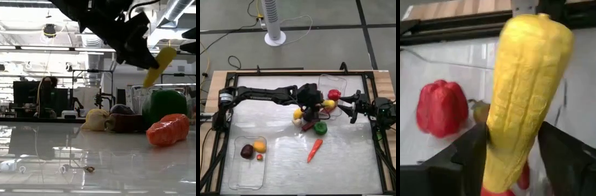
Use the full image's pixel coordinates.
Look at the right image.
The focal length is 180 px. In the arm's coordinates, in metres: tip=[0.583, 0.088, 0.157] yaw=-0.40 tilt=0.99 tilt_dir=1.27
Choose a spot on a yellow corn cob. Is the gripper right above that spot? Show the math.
Yellow corn cob: pixel (525, 86)
Going straight down, the gripper lands at: (512, 130)
Gap right in the image ≈ 0.008 m
Gap up in the image ≈ 0.004 m
Image right, in the arm's axes = (cos(yaw), sin(yaw)) = (cos(-0.40), sin(-0.40)) = (0.921, -0.389)
Image up, in the arm's axes = (-sin(yaw), cos(yaw)) = (0.389, 0.921)
Move = gap right · image right + gap up · image up = 0.008 · (0.921, -0.389) + 0.004 · (0.389, 0.921) = (0.009, 0.001) m
Target = tip + move = (0.583, 0.088) + (0.009, 0.001) = (0.592, 0.089) m
Distance to move = √(0.009² + 0.001²) = 0.009 m
Lined up (within 0.02 m)? 0.009 < 0.02, so yes
